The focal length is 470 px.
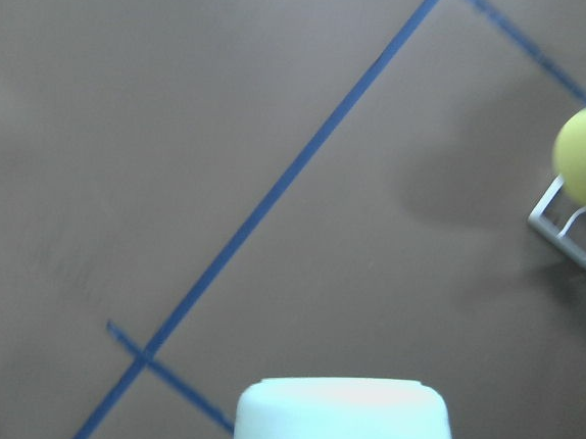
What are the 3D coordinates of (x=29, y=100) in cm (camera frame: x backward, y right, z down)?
(-38.3, -21.1, -9.5)

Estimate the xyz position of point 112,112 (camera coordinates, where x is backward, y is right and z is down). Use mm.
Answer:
(-387, -145, -86)

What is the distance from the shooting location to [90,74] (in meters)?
0.388

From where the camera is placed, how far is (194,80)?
15.46 inches

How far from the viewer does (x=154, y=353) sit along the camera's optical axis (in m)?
0.378

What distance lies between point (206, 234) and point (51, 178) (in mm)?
130

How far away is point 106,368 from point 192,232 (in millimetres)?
126

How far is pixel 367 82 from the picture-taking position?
0.402m

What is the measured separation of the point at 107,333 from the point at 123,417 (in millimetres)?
67

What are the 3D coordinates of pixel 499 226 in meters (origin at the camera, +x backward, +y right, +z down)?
(-0.402, 0.176, 0.006)

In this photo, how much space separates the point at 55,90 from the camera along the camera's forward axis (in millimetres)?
385

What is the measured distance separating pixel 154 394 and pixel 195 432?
0.145ft

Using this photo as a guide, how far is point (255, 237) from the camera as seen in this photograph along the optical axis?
389 millimetres

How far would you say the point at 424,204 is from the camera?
399mm

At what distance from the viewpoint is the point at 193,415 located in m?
0.377

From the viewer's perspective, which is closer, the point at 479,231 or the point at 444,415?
the point at 444,415

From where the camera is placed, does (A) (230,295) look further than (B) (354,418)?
Yes

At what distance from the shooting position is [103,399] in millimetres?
373

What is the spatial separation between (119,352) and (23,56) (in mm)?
249

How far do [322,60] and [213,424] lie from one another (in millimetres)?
310

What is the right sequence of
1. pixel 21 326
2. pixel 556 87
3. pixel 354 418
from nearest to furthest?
pixel 354 418
pixel 21 326
pixel 556 87

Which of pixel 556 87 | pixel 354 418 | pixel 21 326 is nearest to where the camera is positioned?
pixel 354 418
